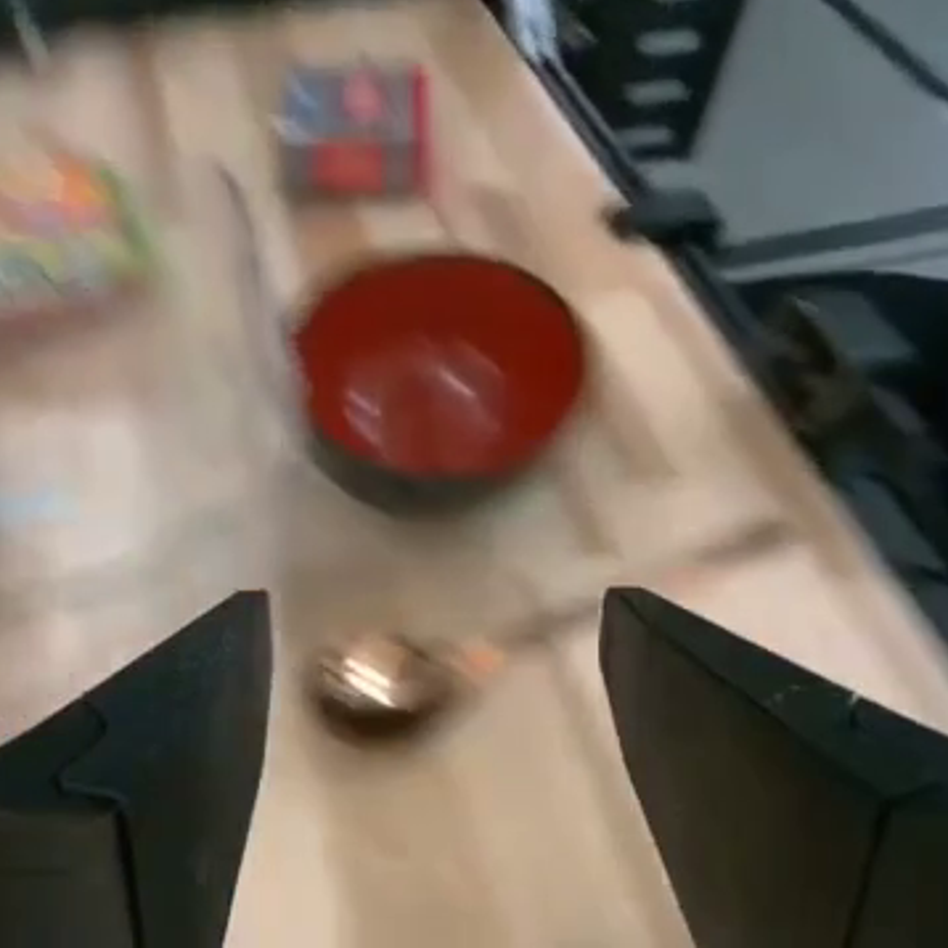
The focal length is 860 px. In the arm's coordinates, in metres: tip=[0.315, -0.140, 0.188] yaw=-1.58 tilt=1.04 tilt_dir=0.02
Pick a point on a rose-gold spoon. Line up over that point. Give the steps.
Rose-gold spoon: pixel (374, 676)
Going straight down, the gripper lands: below the image
Gap right in the image ≈ -0.018 m
Gap up in the image ≈ 0.082 m
Image right, in the arm's axes = (cos(yaw), sin(yaw)) = (cos(-1.58), sin(-1.58)) = (-0.009, -1.000)
Image up, in the arm's axes = (-sin(yaw), cos(yaw)) = (1.000, -0.009)
Move = gap right * image right + gap up * image up = -0.018 * (-0.009, -1.000) + 0.082 * (1.000, -0.009) = (0.082, 0.017) m
Goal = tip + move = (0.315, -0.140) + (0.082, 0.017) = (0.397, -0.123) m
Length of the move = sqrt(0.082^2 + 0.017^2) = 0.084 m
Lined up before the move (within 0.02 m)? 0.084 >= 0.02, so no
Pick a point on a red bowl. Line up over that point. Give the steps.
Red bowl: pixel (443, 377)
Going straight down, the gripper lands: below the image
Gap right in the image ≈ 0.012 m
Gap up in the image ≈ 0.207 m
Image right, in the arm's axes = (cos(yaw), sin(yaw)) = (cos(-1.58), sin(-1.58)) = (-0.009, -1.000)
Image up, in the arm's axes = (-sin(yaw), cos(yaw)) = (1.000, -0.009)
Move = gap right * image right + gap up * image up = 0.012 * (-0.009, -1.000) + 0.207 * (1.000, -0.009) = (0.207, -0.014) m
Goal = tip + move = (0.315, -0.140) + (0.207, -0.014) = (0.522, -0.154) m
Length of the move = sqrt(0.207^2 + (-0.014)^2) = 0.207 m
Lined up before the move (within 0.02 m)? 0.207 >= 0.02, so no
